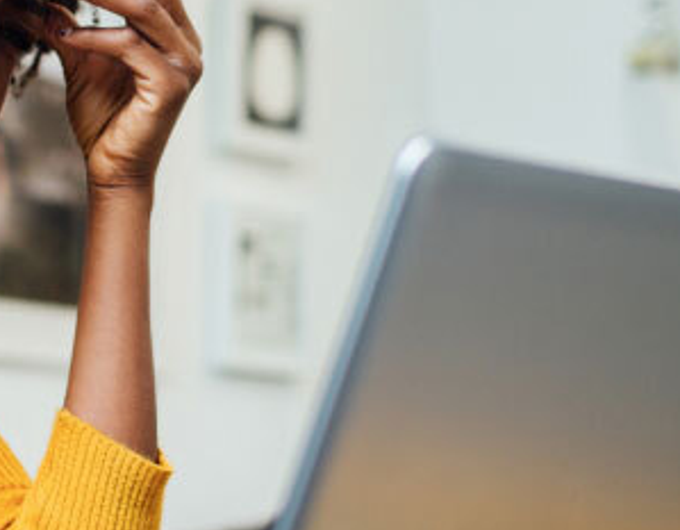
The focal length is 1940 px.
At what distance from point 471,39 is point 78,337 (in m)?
2.65

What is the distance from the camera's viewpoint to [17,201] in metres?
2.91

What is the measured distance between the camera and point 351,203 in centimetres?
363

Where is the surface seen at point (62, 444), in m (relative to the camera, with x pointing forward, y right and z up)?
(1.23, -0.18, -0.11)

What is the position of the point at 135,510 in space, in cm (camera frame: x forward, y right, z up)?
(123, -13, -16)

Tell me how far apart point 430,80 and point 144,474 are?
2.72 m

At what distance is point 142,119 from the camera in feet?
4.43

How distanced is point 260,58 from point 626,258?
276 cm

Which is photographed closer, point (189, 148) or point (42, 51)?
point (42, 51)

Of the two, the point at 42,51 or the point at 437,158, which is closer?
the point at 437,158

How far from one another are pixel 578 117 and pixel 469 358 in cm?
308

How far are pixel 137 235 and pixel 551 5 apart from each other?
99.1 inches

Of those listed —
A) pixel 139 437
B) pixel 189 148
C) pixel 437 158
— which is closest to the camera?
pixel 437 158

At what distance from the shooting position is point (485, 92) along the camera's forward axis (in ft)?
12.5

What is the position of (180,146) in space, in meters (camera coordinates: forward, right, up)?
(3.24, -0.27, 0.20)

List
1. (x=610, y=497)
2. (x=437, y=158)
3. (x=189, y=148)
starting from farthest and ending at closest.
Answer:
(x=189, y=148) > (x=610, y=497) > (x=437, y=158)

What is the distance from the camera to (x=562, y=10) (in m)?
3.73

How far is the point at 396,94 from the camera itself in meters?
3.80

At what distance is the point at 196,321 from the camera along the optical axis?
3.26m

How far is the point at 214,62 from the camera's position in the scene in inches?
132

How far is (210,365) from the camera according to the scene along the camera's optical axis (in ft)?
10.7

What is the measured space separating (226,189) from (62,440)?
213 cm
